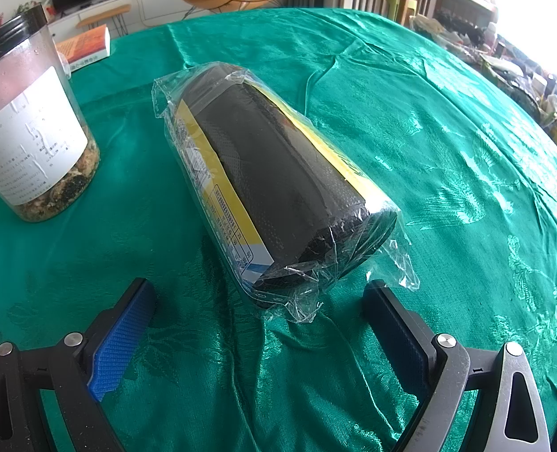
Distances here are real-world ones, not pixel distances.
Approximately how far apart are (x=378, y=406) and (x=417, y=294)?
2.23 inches

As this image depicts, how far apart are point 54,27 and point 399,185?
2860 millimetres

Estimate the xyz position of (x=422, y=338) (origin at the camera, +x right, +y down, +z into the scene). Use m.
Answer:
(0.046, 0.036, 0.073)

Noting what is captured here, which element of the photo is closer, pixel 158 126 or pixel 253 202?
pixel 253 202

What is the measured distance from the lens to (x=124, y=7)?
143.6 centimetres

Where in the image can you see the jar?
(23, 125)

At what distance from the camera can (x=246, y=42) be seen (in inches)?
10.85

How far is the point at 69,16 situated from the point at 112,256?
8.991 ft

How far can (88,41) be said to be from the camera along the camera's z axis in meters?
0.263

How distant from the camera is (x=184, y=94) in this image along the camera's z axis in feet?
0.381

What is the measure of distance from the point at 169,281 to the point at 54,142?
102mm

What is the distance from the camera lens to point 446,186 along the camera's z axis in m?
0.161

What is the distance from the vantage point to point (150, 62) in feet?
0.803

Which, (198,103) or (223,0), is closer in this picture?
(198,103)

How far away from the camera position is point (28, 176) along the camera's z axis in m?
0.102

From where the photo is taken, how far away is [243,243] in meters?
0.082

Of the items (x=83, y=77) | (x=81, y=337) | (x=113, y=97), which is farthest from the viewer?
(x=83, y=77)

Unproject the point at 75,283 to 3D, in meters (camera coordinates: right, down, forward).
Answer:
(-0.102, 0.031, 0.110)
